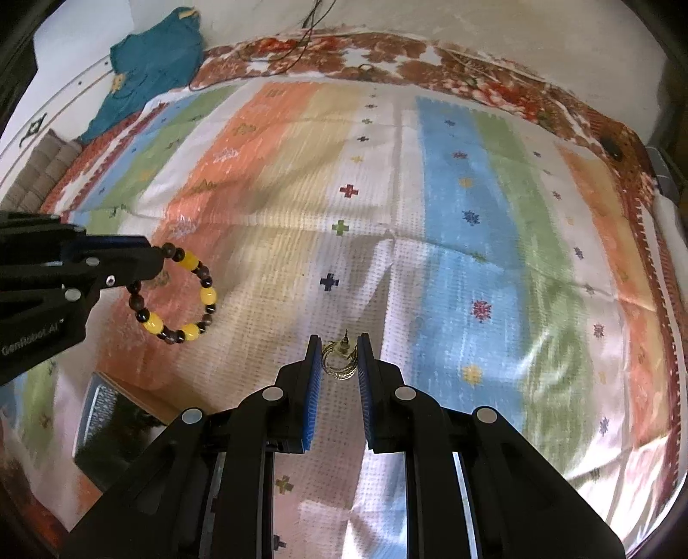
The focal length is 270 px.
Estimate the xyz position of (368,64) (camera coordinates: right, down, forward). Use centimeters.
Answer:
(6.2, -53.1, 48.6)

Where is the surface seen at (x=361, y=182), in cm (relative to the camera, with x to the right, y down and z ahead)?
(2.1, -11.2, 28.6)

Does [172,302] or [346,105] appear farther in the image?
[346,105]

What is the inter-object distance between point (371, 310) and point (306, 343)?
5.9 centimetres

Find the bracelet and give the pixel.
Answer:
[181,297]

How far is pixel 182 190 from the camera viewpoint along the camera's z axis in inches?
11.50

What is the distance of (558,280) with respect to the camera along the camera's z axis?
234mm

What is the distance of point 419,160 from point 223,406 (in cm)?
35.2

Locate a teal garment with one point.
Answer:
(151, 60)

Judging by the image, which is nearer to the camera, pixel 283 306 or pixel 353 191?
pixel 283 306

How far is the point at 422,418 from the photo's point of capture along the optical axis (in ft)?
0.22

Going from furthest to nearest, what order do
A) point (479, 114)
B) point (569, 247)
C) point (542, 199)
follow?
point (479, 114) → point (542, 199) → point (569, 247)

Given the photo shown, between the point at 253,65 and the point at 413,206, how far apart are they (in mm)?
656

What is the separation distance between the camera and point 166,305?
220 mm

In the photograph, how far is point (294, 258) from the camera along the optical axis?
242 millimetres

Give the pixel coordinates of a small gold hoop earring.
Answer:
(340, 361)

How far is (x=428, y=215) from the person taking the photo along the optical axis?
0.27m

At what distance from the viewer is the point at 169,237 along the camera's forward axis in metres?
0.26

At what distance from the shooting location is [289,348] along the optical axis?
0.672 feet

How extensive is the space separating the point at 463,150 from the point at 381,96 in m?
0.21
